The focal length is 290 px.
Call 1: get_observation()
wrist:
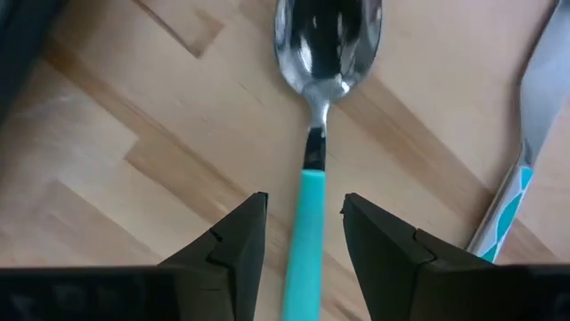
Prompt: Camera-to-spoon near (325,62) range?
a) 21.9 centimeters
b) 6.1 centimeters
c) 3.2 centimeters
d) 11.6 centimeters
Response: d) 11.6 centimeters

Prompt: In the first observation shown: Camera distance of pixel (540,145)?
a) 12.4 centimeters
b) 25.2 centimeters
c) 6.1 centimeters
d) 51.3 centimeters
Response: a) 12.4 centimeters

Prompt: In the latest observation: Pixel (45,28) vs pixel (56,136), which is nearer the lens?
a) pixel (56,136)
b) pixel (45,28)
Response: b) pixel (45,28)

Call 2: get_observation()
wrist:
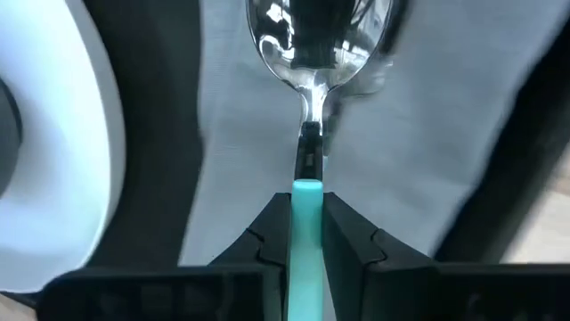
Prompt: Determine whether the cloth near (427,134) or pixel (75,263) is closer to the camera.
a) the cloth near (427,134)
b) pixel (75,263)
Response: a) the cloth near (427,134)

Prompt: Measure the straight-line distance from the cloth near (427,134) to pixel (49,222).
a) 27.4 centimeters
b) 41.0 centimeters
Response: a) 27.4 centimeters

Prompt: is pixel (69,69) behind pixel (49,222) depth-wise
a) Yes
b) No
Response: b) No

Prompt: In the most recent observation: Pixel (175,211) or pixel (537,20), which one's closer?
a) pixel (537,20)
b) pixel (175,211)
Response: a) pixel (537,20)

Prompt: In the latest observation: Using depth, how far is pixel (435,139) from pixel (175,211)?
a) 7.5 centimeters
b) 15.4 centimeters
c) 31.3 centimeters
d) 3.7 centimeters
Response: b) 15.4 centimeters

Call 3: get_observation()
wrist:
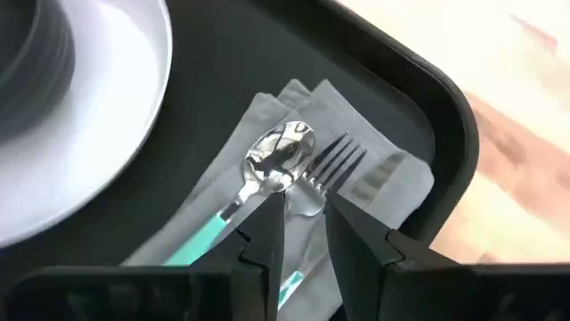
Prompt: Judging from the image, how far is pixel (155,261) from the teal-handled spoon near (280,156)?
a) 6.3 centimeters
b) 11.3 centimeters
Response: b) 11.3 centimeters

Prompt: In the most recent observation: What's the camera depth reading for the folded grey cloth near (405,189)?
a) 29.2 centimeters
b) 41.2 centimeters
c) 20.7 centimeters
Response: c) 20.7 centimeters

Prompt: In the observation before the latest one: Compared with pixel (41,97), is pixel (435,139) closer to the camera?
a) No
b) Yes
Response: b) Yes

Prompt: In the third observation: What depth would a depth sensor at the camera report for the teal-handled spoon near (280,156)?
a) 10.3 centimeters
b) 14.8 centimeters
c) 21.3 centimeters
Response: c) 21.3 centimeters

